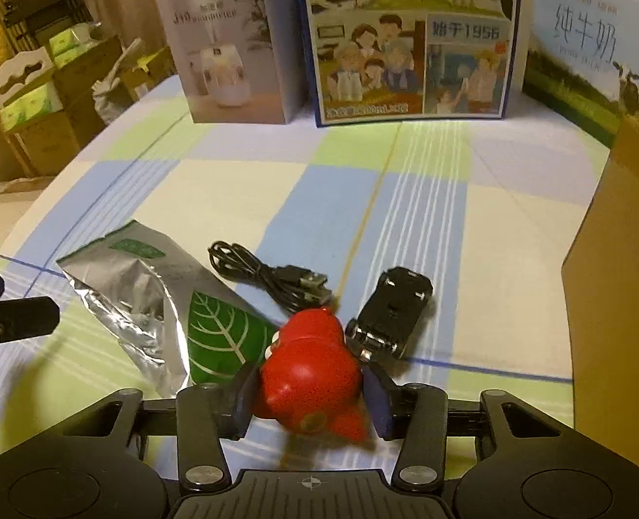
Estimate, in the real 3D scene, the distance from the humidifier box located at 234,53 to point 599,336.
39.4 centimeters
What's the front-to-back distance from point 599,336 to the humidifier box located at 234,53, relative to the camera?
18.4 centimeters
Depth reading at the red toy located at 312,374?
11.9 centimeters
Am I right that point 494,0 is closer to the camera than point 229,335, or not? (yes/no)
no
Depth estimate for the small black car located at 392,321, please.
19.3 centimeters
